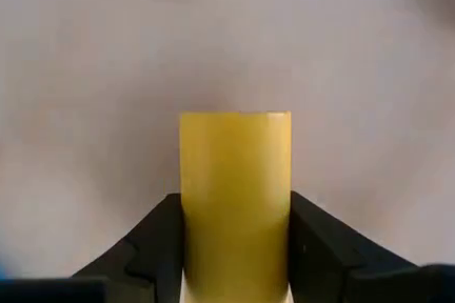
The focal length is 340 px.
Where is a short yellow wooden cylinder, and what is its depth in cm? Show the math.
Pixel: (235, 211)
Opposite edges: (185, 224), (288, 224)
Apparent size = 288 - 185 = 103 px
Real size ≈ 2.6 cm
Depth = focal length × real size / apparent size = 340 × 2.6 / 103 = 8.6 cm
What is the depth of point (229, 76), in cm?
11.2
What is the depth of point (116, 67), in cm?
11.2
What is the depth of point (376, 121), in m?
0.112
